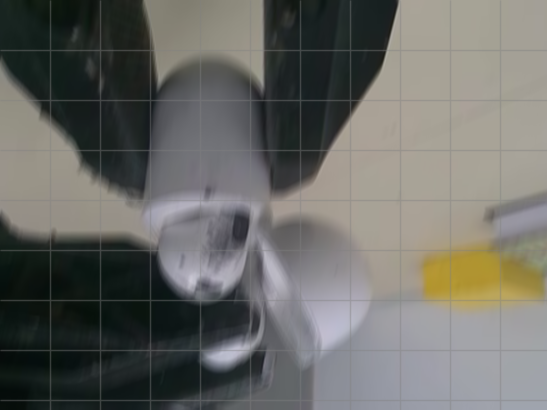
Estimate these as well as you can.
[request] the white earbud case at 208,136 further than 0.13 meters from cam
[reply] No
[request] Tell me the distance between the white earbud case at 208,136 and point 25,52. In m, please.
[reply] Around 0.026 meters
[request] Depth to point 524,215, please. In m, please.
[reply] Around 0.428 meters
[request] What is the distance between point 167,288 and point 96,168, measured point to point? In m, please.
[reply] Around 0.024 meters
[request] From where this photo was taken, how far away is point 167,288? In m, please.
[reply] Around 0.085 meters
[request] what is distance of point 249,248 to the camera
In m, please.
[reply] Around 0.080 meters
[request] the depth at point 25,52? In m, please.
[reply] Around 0.060 meters
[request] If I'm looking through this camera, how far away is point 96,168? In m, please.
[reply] Around 0.076 meters
